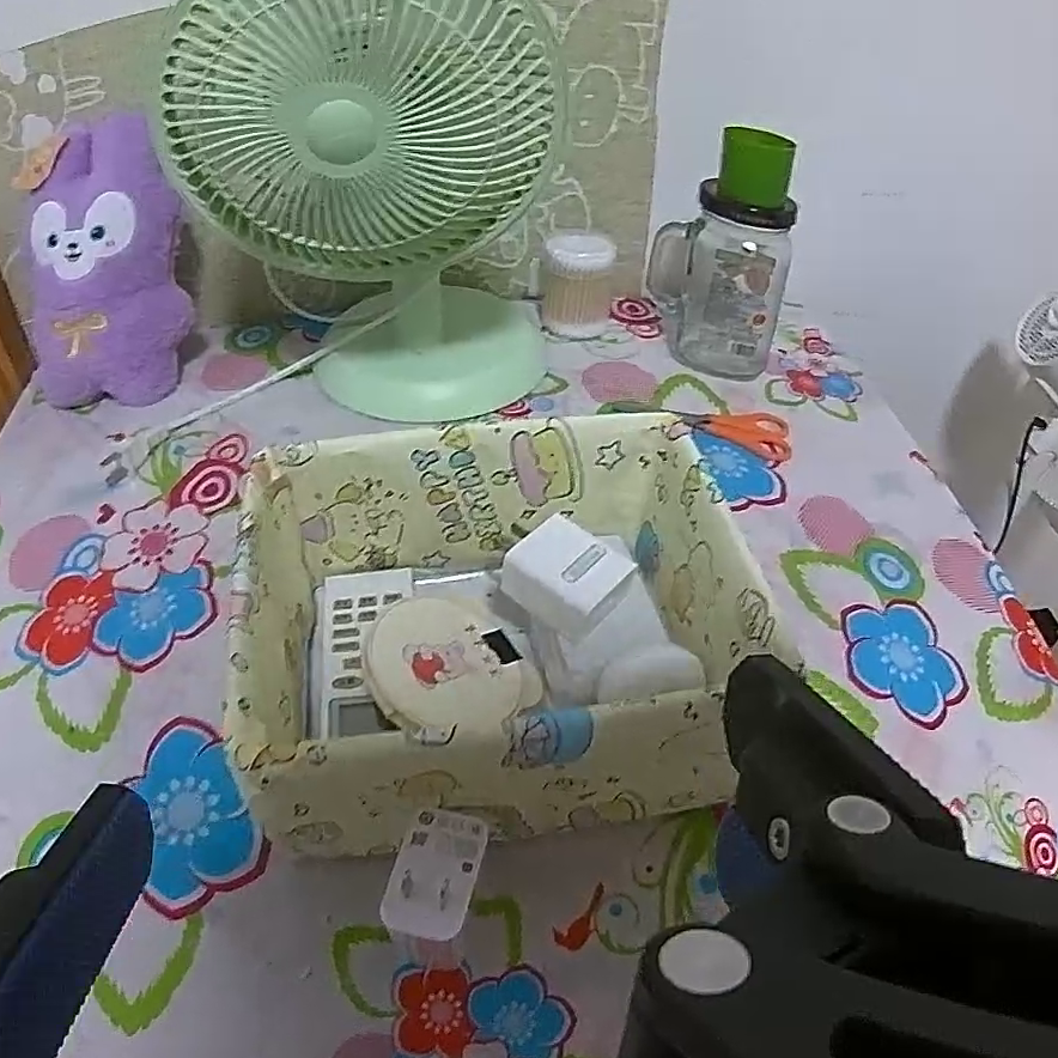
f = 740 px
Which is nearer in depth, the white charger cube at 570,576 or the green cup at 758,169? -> The white charger cube.
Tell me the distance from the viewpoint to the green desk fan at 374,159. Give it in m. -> 0.312 m.
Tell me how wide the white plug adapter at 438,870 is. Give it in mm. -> 29 mm.
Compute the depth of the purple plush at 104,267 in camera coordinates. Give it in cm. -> 45.2 cm.
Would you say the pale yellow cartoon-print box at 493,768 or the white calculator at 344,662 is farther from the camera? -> The white calculator.
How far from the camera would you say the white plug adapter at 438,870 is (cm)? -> 23.5 cm.
